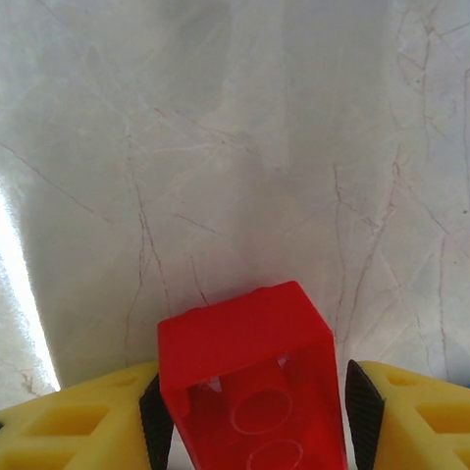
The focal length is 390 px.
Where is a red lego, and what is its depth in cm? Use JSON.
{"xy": [249, 381], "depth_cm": 7.2}
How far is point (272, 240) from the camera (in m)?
0.085
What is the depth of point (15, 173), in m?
0.066
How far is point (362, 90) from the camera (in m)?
0.077
